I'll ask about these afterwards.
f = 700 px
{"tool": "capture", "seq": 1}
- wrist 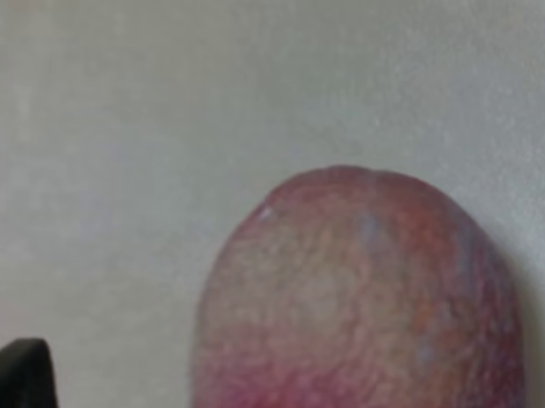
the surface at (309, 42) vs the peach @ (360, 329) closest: peach @ (360, 329)
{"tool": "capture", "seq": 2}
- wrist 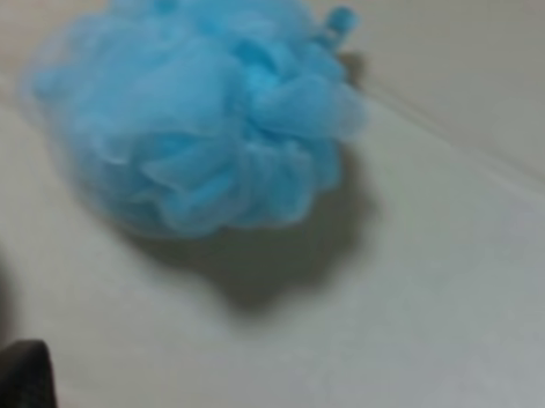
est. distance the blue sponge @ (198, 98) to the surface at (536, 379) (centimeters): 25.3
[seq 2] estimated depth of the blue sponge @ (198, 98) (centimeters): 28.3
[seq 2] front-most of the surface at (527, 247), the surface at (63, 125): surface at (63, 125)
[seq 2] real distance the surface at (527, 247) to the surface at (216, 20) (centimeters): 23.4
